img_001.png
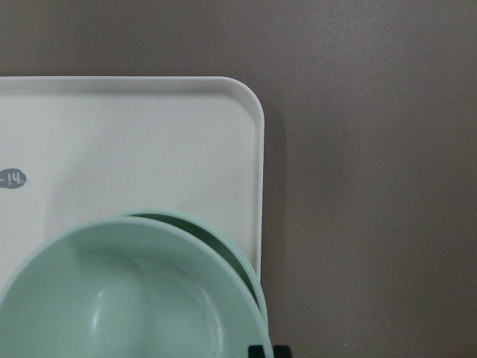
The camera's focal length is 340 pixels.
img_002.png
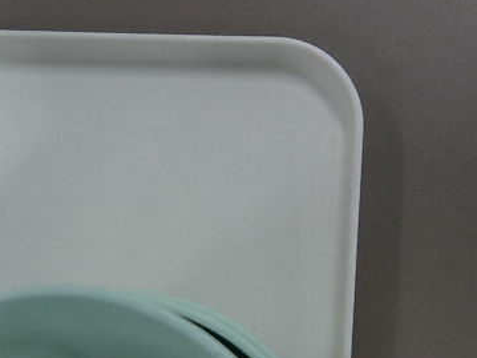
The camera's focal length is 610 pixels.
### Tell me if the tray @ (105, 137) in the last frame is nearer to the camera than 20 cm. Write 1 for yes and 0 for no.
0

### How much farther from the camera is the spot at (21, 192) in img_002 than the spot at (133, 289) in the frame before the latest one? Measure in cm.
3.8 cm

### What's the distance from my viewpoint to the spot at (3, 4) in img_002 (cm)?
27.4 cm

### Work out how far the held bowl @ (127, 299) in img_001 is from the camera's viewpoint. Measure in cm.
22.2 cm

